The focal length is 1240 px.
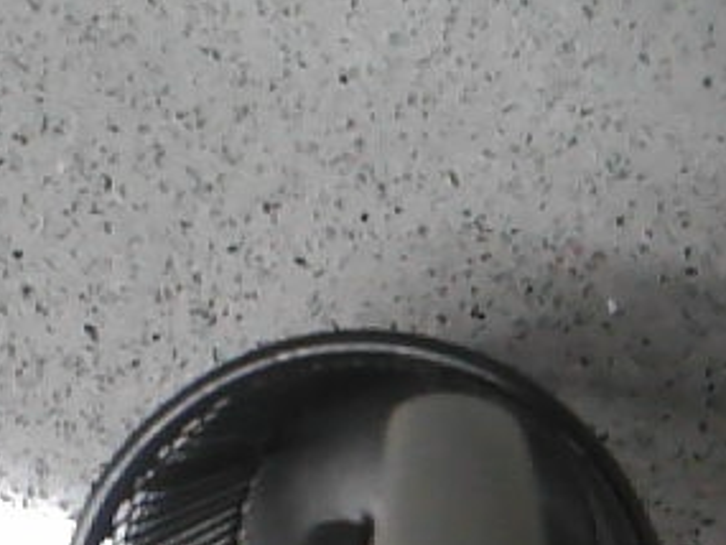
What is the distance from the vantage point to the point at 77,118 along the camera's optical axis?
28.8 centimetres

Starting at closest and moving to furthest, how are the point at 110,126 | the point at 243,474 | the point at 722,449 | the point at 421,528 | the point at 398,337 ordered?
1. the point at 421,528
2. the point at 398,337
3. the point at 243,474
4. the point at 722,449
5. the point at 110,126

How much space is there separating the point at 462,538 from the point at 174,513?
122 mm

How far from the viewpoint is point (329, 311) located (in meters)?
0.28

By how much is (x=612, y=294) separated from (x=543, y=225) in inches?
0.84

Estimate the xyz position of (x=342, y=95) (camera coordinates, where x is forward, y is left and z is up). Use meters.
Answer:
(0.281, 0.005, 0.040)

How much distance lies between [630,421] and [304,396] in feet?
0.27

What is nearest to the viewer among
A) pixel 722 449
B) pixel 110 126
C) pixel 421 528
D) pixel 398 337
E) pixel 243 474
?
pixel 421 528

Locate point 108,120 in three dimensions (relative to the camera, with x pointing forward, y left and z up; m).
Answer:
(0.287, 0.058, 0.034)

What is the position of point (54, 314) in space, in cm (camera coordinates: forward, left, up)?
(28.4, 6.9, -0.9)

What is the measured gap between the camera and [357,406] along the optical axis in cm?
22.8

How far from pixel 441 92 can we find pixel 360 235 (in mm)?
37

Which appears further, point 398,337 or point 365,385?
point 365,385

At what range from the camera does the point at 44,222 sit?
0.29 m

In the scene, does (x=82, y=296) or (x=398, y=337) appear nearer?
(x=398, y=337)

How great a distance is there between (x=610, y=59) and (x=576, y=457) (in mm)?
125

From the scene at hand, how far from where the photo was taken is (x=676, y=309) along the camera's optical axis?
10.58 inches

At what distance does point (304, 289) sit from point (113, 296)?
43mm

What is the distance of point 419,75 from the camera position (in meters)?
0.28

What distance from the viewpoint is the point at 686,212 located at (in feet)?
0.89

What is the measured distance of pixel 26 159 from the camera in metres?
0.29

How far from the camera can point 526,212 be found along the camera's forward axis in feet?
0.90
